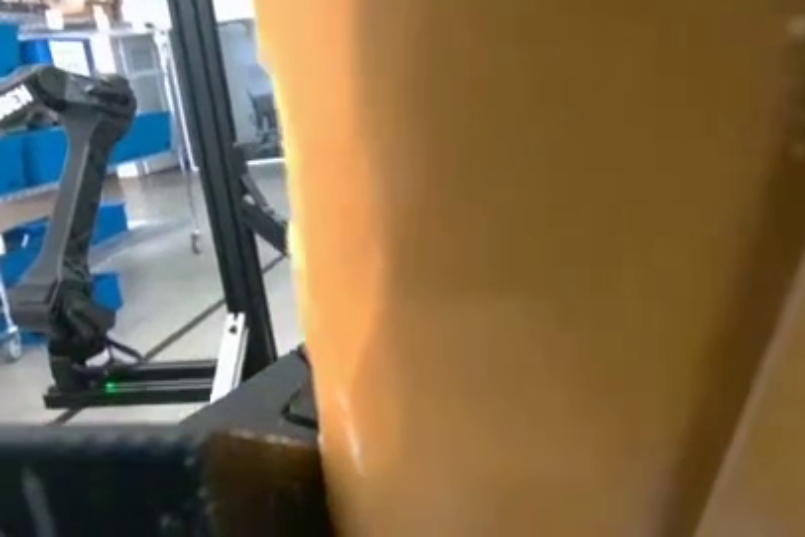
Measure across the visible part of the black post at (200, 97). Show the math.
True size ≈ 4.9 cm
Edge pixels: (182, 101), (229, 93)
Apparent size = √((229 - 182)² + (101 - 93)²) = 48 px
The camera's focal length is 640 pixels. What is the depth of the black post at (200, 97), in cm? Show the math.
Distance = focal length · true size / apparent size = 640 · 4.9 / 48 = 65.3 cm
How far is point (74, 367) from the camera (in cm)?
75.2
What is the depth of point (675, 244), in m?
0.052
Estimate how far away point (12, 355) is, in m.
3.086
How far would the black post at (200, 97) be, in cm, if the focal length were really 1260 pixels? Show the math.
Distance = focal length · true size / apparent size = 1260 · 4.9 / 48 = 128.6 cm
